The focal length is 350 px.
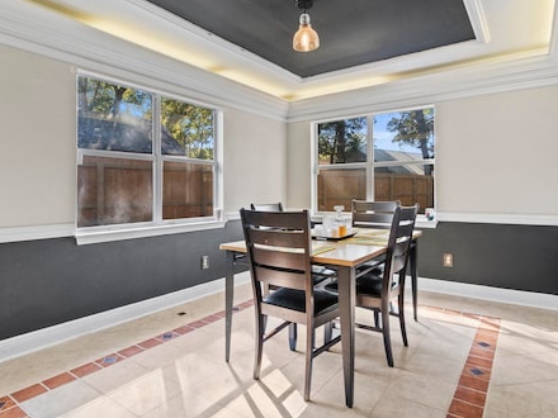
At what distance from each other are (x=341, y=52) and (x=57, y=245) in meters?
3.12

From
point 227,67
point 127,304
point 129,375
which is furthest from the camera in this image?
point 227,67

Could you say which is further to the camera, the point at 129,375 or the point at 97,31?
the point at 97,31

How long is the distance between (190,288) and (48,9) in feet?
8.92

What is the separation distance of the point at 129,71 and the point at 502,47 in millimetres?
3524

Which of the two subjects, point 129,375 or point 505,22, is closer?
point 129,375

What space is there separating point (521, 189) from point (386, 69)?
1880 mm

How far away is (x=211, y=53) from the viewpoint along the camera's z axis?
347 cm

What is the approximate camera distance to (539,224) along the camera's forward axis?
135 inches

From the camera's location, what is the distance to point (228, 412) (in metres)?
1.88

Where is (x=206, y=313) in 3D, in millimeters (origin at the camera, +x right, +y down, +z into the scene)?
(-686, 974, 3356)

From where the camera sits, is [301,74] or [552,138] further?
[301,74]

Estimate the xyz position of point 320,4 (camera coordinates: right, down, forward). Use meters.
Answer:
(0.31, -1.56, 2.60)

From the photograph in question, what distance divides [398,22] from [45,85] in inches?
112

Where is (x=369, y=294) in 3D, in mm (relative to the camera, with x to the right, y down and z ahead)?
(579, 542, 2285)

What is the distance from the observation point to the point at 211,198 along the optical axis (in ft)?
13.6

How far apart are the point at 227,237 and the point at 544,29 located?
12.1 feet

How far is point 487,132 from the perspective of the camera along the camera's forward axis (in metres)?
3.65

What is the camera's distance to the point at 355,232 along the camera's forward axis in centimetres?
283

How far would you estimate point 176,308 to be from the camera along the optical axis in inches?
138

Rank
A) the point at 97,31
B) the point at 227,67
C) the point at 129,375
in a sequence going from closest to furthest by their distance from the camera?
1. the point at 129,375
2. the point at 97,31
3. the point at 227,67

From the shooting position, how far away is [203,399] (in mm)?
2001

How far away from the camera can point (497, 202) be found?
11.9 ft
